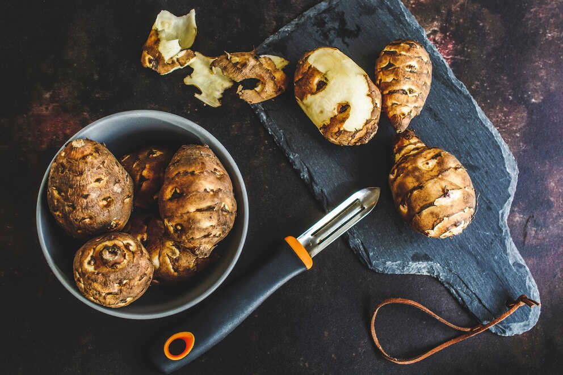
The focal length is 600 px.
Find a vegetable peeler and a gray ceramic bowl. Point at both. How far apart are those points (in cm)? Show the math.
Vegetable peeler: pixel (258, 284), depth ≈ 40.5 cm
Gray ceramic bowl: pixel (124, 143), depth ≈ 38.0 cm
Offset across the image ≈ 12.7 cm
Depth offset = 40.5 − 38.0 = 2.5 cm
Total distance = √(offset across the image² + depth offset²) = √(12.7² + 2.5²) = 12.9 cm
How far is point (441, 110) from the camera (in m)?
0.45
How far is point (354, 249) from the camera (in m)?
0.44
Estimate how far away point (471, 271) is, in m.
0.45
